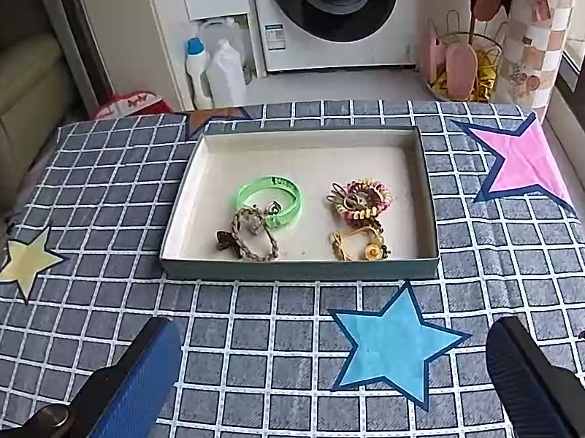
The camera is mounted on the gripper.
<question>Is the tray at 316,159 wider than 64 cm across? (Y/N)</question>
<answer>N.</answer>
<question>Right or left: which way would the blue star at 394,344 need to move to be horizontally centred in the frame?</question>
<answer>Left.</answer>
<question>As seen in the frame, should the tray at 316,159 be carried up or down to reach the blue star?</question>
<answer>Down.</answer>
